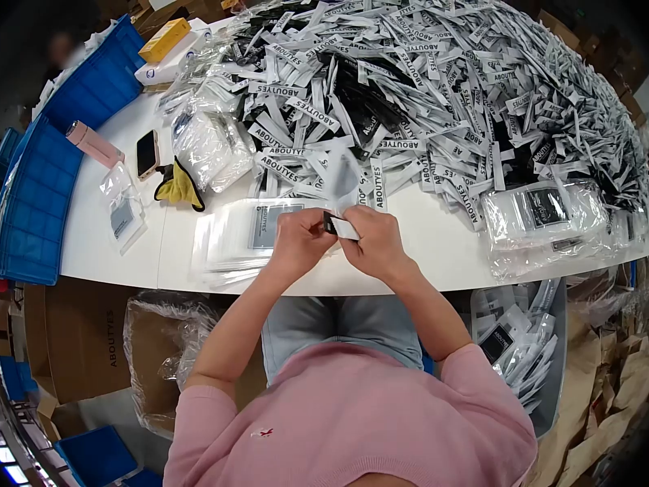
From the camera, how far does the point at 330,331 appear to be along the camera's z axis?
580 mm

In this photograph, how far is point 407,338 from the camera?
521mm

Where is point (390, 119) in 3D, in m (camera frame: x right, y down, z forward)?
(0.140, -0.257, 0.460)

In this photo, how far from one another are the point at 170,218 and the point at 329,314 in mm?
453

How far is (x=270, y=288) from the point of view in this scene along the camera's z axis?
309mm

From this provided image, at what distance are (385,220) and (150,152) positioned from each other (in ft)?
2.49

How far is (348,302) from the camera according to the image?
0.61 metres

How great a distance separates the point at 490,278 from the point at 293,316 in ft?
1.47

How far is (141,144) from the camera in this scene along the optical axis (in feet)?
2.01

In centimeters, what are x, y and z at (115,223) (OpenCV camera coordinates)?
(-56.0, -5.4, 49.3)

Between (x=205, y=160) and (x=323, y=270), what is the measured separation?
0.33 meters

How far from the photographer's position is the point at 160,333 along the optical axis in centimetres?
69.7

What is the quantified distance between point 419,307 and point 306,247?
0.576 feet

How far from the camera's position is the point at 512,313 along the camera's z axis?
1.760 ft

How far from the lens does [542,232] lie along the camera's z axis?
359 mm

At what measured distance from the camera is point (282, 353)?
1.754 feet

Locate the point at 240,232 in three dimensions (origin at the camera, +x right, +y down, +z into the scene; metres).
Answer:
(-0.162, -0.021, 0.461)

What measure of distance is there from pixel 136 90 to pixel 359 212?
1.06 meters
